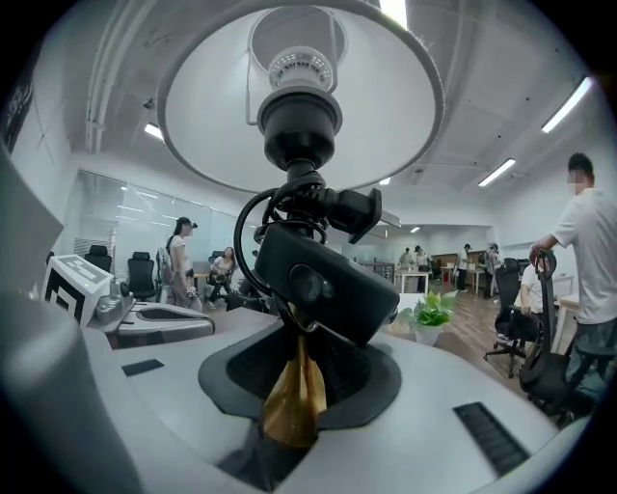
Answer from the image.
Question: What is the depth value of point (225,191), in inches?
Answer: Approx. 142.8 in

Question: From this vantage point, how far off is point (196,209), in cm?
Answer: Approx. 292.6 cm

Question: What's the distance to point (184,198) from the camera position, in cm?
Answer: Approx. 264.4 cm

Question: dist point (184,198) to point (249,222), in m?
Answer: Approx. 1.927 m

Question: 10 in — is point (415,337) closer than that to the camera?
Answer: No

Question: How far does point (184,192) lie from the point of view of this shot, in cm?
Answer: Approx. 262.3 cm

